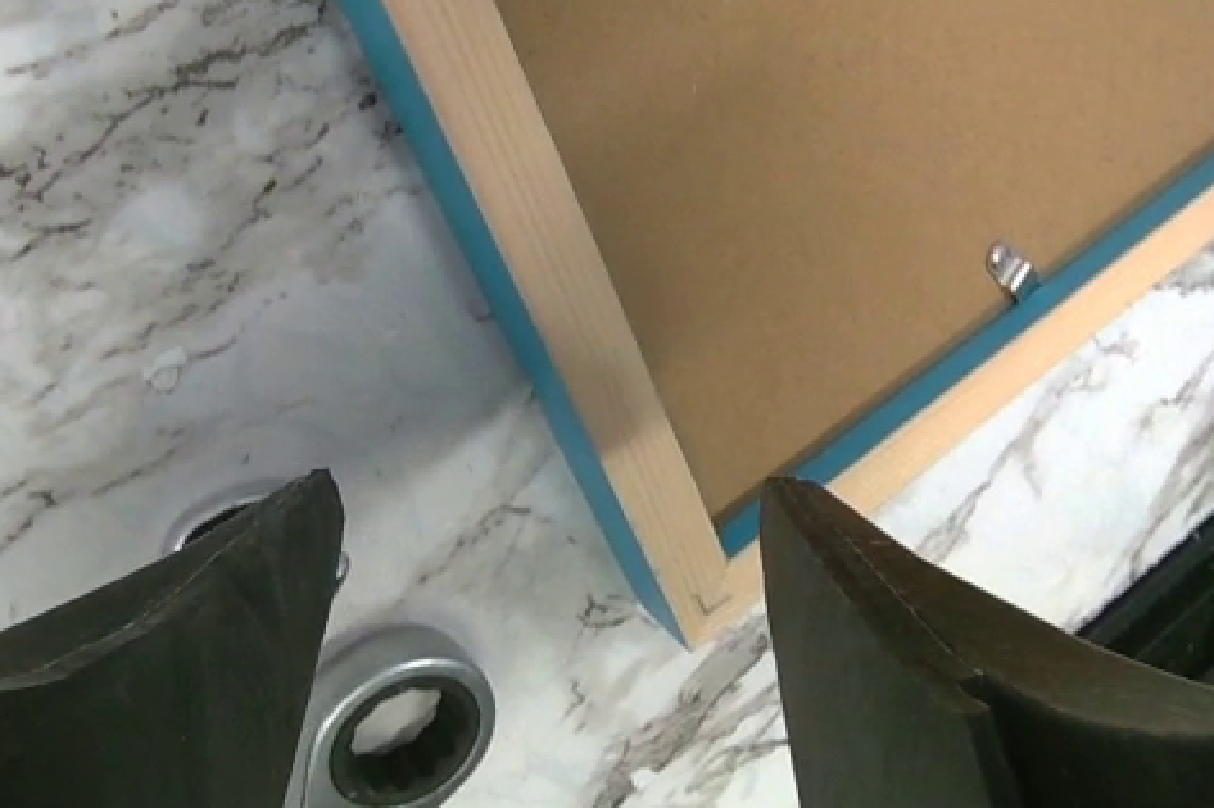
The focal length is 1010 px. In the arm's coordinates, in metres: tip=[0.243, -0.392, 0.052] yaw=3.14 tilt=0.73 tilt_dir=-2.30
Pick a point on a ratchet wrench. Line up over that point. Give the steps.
Ratchet wrench: pixel (383, 722)
Spot straight below the gripper: (461, 425)
Offset right in the image ≈ -0.020 m
Offset up in the image ≈ -0.054 m
Image right, in the arm's axes = (cos(yaw), sin(yaw)) = (cos(3.14), sin(3.14)) = (-1.000, 0.002)
Image up, in the arm's axes = (-sin(yaw), cos(yaw)) = (-0.002, -1.000)
Move = offset right × image right + offset up × image up = -0.020 × (-1.000, 0.002) + (-0.054) × (-0.002, -1.000) = (0.020, 0.054) m
Goal = tip + move = (0.243, -0.392) + (0.020, 0.054) = (0.263, -0.338) m
Length of the move = √(0.020² + 0.054²) = 0.058 m
Lined up before moving (within 0.02 m)? 0.058 ≥ 0.02, so no
